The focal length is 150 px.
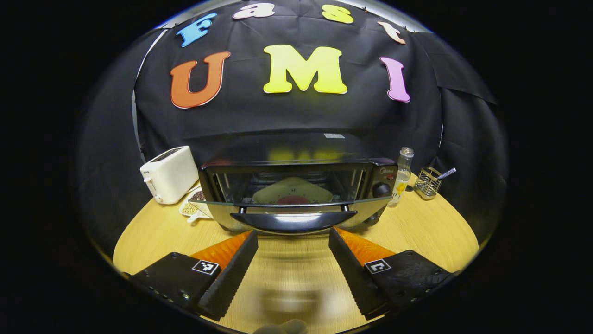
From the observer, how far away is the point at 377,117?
1.723 feet

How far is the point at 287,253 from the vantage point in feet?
0.77

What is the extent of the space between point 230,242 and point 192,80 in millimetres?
672

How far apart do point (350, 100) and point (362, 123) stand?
0.12 m

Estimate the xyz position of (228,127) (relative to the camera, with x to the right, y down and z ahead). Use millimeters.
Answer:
(-252, -181, 499)

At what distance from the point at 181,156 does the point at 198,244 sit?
320 millimetres

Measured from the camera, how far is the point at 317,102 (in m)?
0.50

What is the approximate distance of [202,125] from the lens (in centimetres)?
47.5

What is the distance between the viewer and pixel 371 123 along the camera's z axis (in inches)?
21.12

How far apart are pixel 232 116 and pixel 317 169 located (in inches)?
17.78

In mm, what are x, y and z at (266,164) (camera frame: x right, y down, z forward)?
(-38, -8, 193)

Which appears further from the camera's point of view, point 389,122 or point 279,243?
point 389,122

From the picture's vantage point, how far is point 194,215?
291mm

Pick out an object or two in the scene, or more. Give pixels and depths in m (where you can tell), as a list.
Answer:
- clear bottle (402, 175)
- wire holder (427, 183)
- white toaster (169, 173): 0.314 m
- electric oven (297, 186)
- door handle (293, 219): 0.142 m

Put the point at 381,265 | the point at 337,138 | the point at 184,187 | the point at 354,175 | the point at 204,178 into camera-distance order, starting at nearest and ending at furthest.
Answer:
the point at 381,265 < the point at 204,178 < the point at 354,175 < the point at 337,138 < the point at 184,187

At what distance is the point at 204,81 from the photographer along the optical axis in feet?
1.32

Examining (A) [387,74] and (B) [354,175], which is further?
(A) [387,74]

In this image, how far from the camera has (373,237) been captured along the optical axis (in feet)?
0.83
